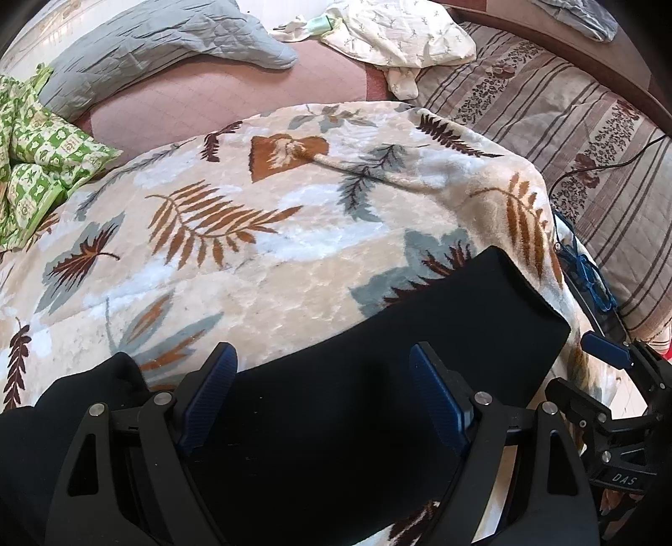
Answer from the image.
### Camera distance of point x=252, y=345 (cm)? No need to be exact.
17 cm

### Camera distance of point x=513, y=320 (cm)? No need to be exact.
16 cm

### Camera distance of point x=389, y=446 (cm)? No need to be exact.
11 cm

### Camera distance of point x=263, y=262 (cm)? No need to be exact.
21 cm

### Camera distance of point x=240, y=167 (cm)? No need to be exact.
31 cm

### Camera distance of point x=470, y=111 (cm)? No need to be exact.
38 cm

